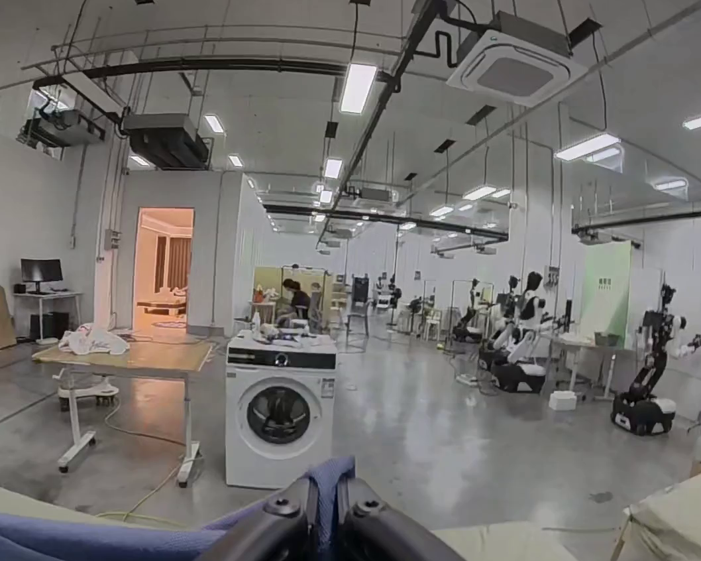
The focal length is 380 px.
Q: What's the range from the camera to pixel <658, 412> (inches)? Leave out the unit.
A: 109.5
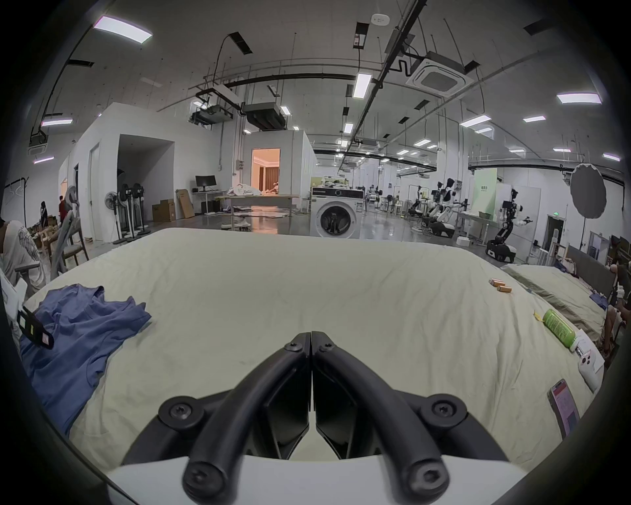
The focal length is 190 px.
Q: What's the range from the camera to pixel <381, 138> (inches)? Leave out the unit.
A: 302.8
